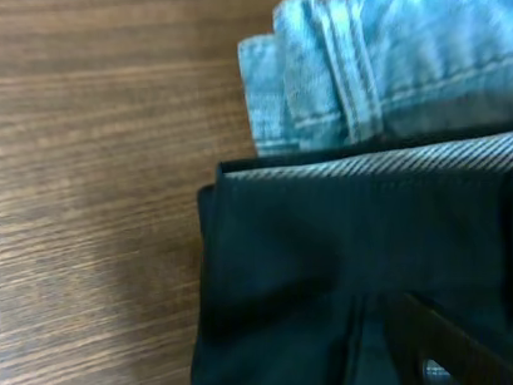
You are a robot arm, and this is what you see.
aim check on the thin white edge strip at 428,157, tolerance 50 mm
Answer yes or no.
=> no
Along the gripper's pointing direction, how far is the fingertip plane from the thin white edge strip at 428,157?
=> around 1.6 in
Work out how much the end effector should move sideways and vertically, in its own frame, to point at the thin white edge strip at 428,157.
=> right by 2.7 in and up by 0.8 in
